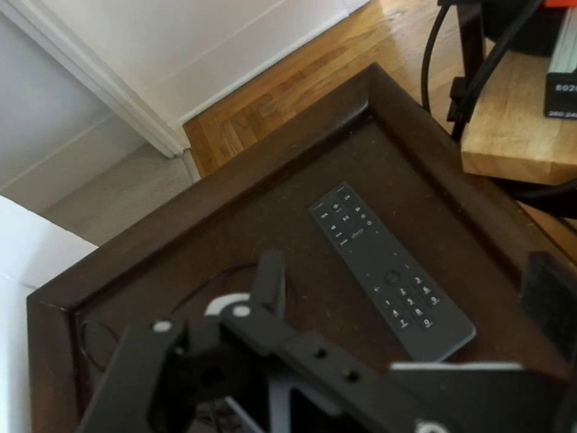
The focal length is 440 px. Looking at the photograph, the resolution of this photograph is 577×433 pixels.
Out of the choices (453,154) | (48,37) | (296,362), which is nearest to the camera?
(296,362)

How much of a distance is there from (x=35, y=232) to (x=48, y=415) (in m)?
0.288

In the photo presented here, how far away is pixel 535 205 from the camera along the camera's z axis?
33.0 centimetres

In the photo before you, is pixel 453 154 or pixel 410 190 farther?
pixel 410 190

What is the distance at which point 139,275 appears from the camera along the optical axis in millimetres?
460

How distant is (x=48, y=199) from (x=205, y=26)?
35.12 inches

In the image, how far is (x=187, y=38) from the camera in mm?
1442

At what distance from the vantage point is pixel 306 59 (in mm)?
1612

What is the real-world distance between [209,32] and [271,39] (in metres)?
0.221

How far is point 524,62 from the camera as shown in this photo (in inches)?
12.28

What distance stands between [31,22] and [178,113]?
1.736 ft

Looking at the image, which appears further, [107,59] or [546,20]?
[107,59]

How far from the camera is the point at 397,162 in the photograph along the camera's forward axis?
0.393 meters

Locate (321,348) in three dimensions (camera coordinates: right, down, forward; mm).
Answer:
(7, 28, 92)

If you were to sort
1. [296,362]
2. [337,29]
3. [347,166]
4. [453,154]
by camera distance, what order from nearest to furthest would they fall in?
[296,362] → [453,154] → [347,166] → [337,29]

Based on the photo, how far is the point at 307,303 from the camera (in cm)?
36.4

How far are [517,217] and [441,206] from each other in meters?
0.068

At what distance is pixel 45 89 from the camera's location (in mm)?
1425

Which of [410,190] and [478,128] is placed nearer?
[478,128]

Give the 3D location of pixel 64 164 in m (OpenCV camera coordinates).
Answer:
(-0.804, -0.188, 1.649)

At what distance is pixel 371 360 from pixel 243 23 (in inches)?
54.65

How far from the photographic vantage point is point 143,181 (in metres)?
1.633

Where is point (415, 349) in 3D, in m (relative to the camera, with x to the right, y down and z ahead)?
(0.086, 0.091, 0.295)
